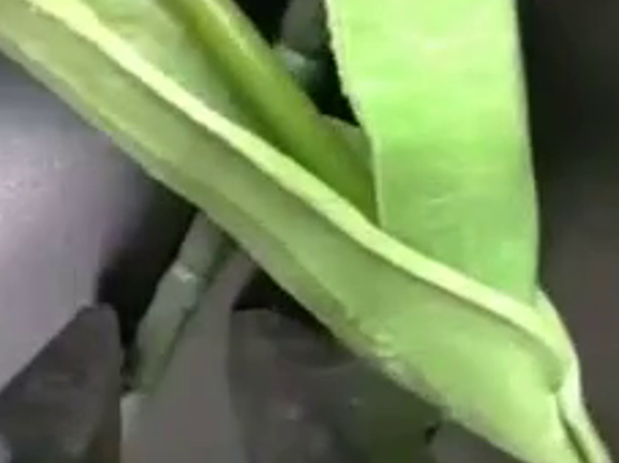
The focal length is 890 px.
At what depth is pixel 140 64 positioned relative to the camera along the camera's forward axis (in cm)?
8.6

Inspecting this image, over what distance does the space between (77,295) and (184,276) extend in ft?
0.04

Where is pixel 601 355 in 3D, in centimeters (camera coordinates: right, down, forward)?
(3.1, 1.3, 10.5)

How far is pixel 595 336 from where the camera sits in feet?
0.34

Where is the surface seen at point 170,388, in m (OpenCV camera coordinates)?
(-0.016, 0.018, 0.100)

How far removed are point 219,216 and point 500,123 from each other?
0.03 metres

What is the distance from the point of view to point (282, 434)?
8.8 centimetres

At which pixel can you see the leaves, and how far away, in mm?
(424, 110), 90 mm

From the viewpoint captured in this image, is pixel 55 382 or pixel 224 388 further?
pixel 224 388

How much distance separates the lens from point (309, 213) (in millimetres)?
92

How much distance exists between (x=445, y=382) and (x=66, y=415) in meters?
0.04

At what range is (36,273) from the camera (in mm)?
89

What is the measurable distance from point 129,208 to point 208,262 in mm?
11

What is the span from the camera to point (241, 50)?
0.294 feet

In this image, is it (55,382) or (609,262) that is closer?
(55,382)

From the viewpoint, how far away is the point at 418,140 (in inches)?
3.60

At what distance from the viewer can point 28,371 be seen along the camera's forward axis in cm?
8.2
